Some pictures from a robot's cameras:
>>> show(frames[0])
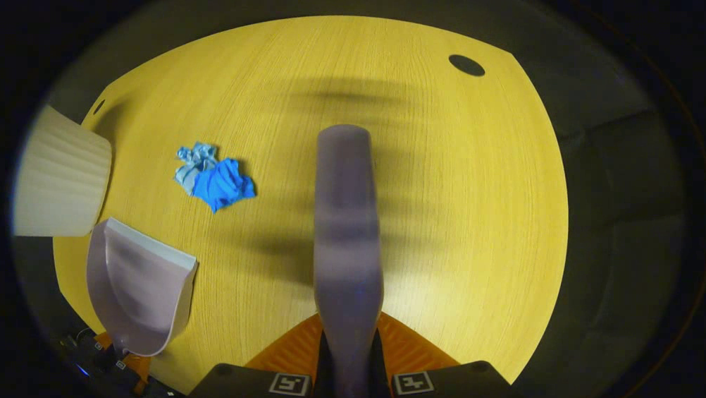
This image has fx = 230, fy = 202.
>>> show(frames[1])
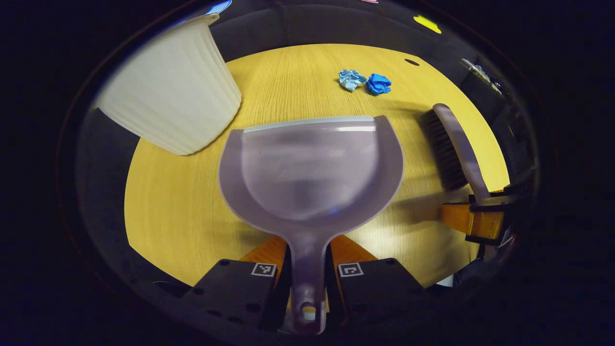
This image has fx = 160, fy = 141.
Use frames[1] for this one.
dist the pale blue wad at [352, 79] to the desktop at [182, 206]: 14 in
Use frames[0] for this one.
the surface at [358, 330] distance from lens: 4 in
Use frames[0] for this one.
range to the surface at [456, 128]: 9 in
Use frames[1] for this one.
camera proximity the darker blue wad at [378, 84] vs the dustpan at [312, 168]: The dustpan
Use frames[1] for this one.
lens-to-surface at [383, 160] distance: 6 in
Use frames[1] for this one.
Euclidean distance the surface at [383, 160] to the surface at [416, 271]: 7 in
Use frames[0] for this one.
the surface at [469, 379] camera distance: 2 in
